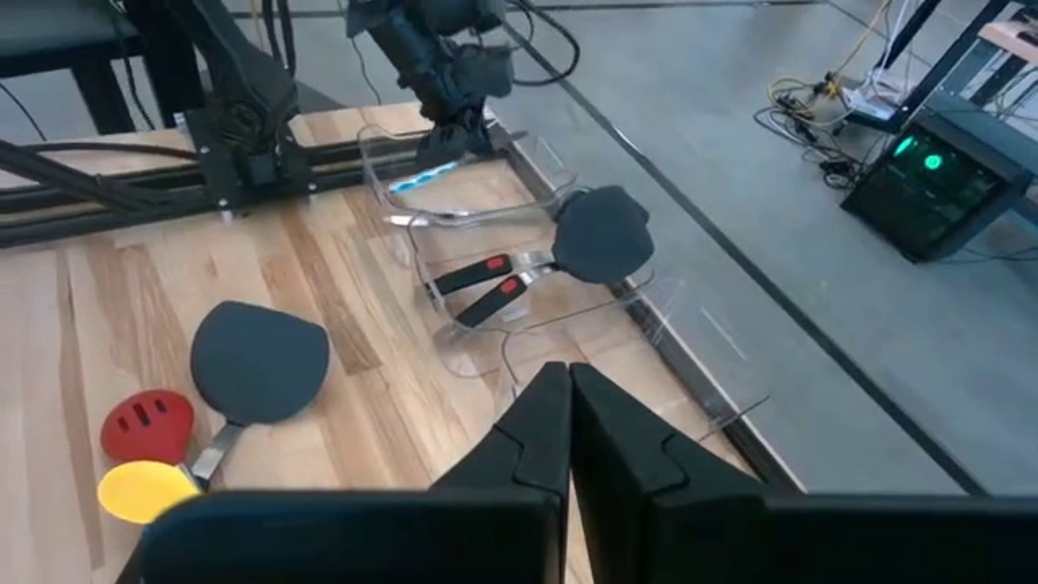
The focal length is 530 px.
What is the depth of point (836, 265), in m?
2.364
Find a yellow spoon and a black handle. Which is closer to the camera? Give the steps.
Yellow spoon: pixel (146, 485), depth: about 40.3 cm
Black handle: pixel (510, 289), depth: about 60.9 cm
Comparison: 40.3 < 60.9
Closer to the camera: yellow spoon
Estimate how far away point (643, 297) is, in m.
0.685
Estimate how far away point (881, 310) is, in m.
2.212
